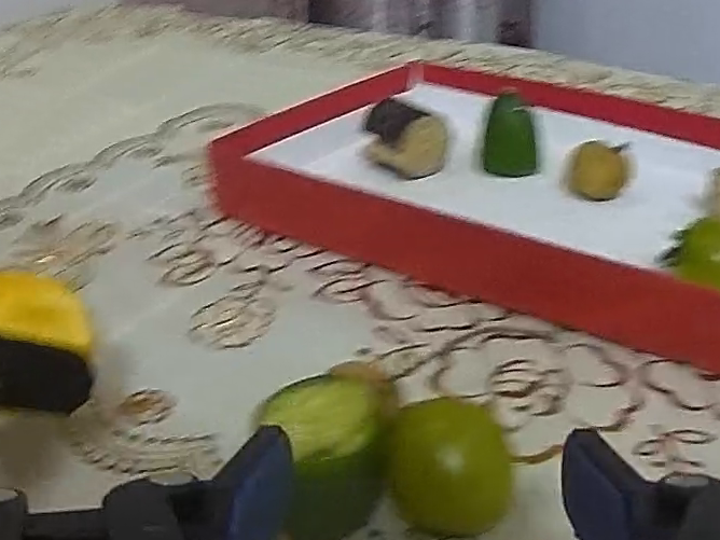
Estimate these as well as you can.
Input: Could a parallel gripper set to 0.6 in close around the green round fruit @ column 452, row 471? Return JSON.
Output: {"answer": false}
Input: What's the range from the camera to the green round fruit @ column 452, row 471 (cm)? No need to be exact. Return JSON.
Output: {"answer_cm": 19}
